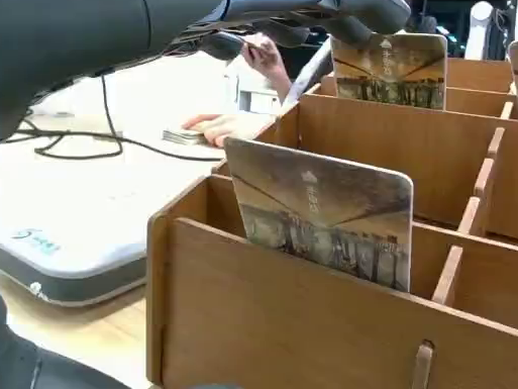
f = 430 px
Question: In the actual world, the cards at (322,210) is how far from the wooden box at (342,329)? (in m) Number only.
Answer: 0.037

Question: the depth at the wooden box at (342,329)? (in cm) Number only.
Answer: 12.7

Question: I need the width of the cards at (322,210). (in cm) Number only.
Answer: 5.4

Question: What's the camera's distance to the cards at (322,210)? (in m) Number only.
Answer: 0.122

